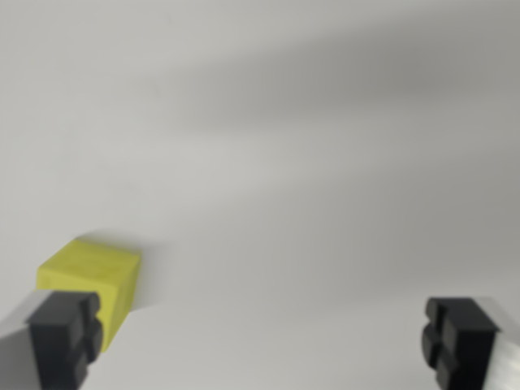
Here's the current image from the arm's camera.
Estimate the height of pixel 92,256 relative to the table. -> It's 19 millimetres up.
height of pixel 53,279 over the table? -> Its height is 49 millimetres.
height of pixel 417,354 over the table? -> It's 0 millimetres up.
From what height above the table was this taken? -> It's 301 millimetres up.
